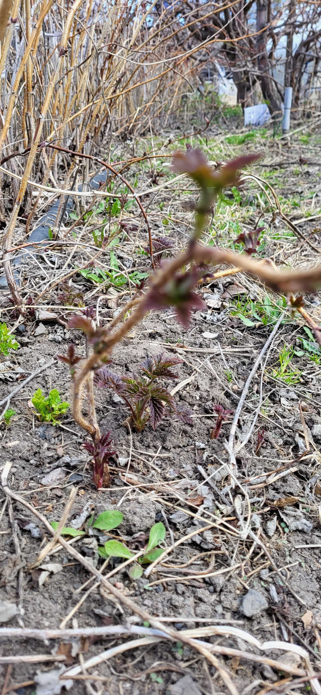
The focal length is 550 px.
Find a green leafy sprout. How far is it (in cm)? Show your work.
Pixel: (117, 546)
Endpoints: (51, 522), (161, 554)
Size in the image = √((161 - 51)² + (554 - 522)²) = 115 px
Physical size ≈ 10.0 cm
Distance = focal length · physical size / size in the image = 550 · 10.0 / 115 = 47.8 cm
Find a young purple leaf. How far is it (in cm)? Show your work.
Pixel: (208, 172)
Endpoints: (172, 165), (258, 158)
Size in the image = √((258 - 172)² + (165 - 158)²) = 86 px
Physical size ≈ 4.2 cm
Distance = focal length · physical size / size in the image = 550 · 4.2 / 86 = 26.9 cm
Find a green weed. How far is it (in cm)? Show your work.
Pixel: (258, 311)
Endpoints: (231, 312), (285, 307)
Size in the image = √((285 - 231)² + (312 - 307)²) = 54 px
Physical size ≈ 8.5 cm
Distance = focal length · physical size / size in the image = 550 · 8.5 / 54 = 86.6 cm
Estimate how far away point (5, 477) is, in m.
0.525
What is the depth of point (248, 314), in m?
0.857
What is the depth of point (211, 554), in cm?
50.1
